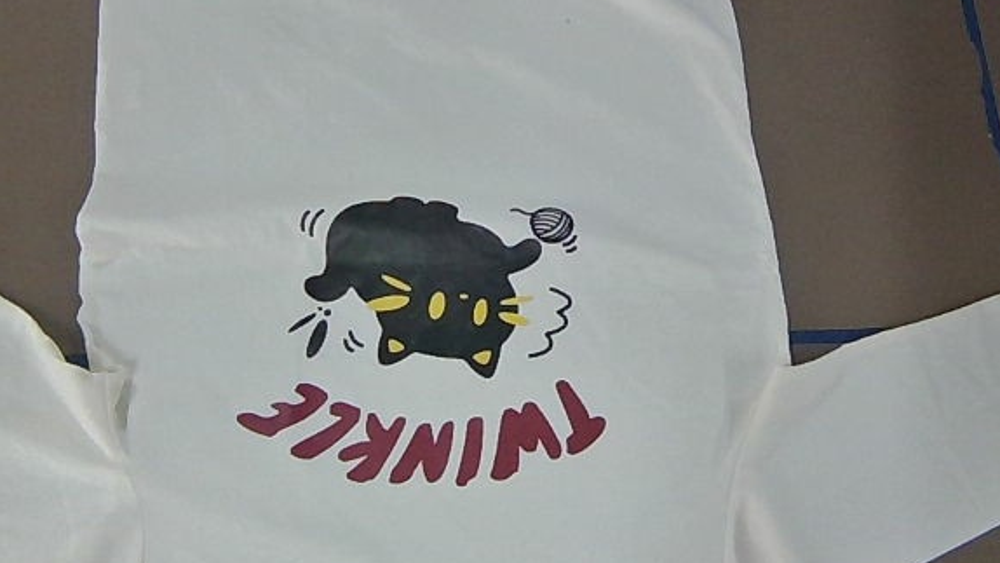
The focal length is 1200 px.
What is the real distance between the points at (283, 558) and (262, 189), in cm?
25.8
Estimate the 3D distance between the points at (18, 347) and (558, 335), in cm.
36.8
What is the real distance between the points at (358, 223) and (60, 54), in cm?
28.0
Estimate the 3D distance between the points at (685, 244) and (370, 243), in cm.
22.7
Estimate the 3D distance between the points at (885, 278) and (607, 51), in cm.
27.1
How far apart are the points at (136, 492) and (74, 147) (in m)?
0.264
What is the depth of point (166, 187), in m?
0.870
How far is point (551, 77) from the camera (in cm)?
91.7
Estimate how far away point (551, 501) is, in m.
0.789
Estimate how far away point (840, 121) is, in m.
0.924
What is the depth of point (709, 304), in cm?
85.1
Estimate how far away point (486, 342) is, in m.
0.836
